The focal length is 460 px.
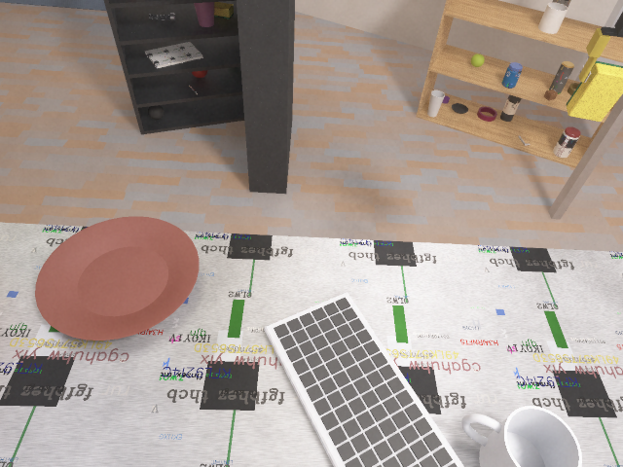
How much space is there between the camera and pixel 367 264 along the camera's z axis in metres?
0.712

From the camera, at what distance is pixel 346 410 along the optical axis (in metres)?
0.543

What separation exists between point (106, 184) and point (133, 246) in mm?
1237

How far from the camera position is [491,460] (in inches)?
19.51

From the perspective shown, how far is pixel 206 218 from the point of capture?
1.718m

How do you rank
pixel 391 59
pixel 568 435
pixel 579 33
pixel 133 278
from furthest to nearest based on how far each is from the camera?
1. pixel 391 59
2. pixel 579 33
3. pixel 133 278
4. pixel 568 435

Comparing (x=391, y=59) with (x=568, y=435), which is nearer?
(x=568, y=435)

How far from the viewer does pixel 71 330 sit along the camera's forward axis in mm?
593

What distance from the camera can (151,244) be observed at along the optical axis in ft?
2.324

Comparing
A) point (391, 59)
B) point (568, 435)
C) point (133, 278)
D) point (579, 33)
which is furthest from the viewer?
point (391, 59)

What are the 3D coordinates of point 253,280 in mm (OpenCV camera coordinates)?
(-86, 70, 681)

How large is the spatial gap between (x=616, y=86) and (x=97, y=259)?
94.1 cm

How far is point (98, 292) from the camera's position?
651mm

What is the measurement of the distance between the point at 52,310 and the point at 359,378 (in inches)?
16.13

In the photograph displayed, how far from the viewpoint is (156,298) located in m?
0.649

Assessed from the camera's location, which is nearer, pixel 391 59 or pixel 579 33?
pixel 579 33

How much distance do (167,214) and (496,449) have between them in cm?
147.0

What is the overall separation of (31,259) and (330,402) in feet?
1.585

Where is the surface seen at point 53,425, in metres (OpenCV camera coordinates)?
(-0.295, 0.220, 0.536)

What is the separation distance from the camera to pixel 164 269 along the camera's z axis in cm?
68.2

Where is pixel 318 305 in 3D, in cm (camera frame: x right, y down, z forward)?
(1.0, 10.1, 64.2)

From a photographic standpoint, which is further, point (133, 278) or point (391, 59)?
point (391, 59)

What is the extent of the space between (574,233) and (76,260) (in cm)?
176.5
